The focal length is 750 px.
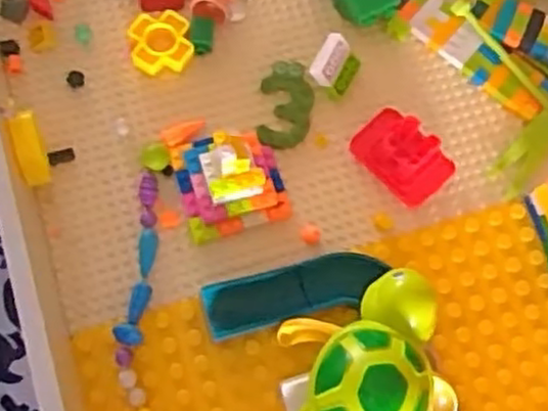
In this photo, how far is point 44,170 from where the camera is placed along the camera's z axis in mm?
461

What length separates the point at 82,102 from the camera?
1.633 feet

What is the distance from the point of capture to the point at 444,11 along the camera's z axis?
52.4 cm

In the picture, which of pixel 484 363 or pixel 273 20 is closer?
pixel 484 363

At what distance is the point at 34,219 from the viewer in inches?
18.55

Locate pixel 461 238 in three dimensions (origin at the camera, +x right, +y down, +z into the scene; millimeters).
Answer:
(123, 22, 492)

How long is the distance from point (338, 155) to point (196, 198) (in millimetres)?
102

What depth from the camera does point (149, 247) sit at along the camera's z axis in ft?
1.546

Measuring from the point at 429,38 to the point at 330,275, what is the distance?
19.1cm

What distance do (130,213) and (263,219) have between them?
86mm

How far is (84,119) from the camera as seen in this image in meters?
0.496

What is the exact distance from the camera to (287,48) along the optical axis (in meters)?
0.520

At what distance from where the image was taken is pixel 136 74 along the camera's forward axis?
50.5 centimetres

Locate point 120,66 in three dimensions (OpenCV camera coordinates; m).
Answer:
(-0.104, -0.094, 0.505)

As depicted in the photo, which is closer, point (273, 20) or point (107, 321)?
point (107, 321)

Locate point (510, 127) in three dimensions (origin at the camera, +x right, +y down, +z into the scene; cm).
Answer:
(16.2, -5.4, 51.4)

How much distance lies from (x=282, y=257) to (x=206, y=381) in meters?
0.091

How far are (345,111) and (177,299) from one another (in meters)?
0.171

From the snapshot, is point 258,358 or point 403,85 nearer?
point 258,358

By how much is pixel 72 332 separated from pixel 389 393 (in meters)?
0.197

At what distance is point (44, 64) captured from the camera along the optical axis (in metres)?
0.501
